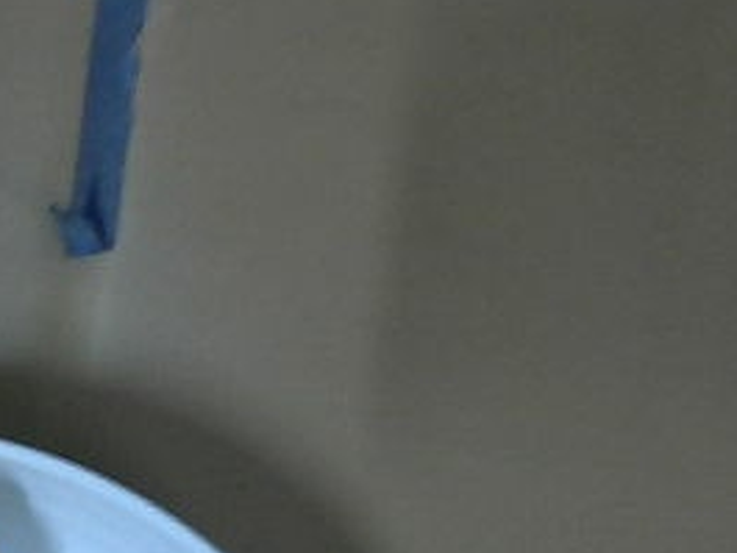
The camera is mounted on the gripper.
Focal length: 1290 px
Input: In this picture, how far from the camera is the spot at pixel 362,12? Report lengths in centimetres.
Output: 26
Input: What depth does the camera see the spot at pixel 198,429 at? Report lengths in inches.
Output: 10
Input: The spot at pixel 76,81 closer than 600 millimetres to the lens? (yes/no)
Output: yes
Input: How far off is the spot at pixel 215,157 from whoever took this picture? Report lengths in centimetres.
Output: 26
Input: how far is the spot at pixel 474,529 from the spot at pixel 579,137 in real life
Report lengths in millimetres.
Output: 82
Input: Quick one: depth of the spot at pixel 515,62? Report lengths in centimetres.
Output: 26
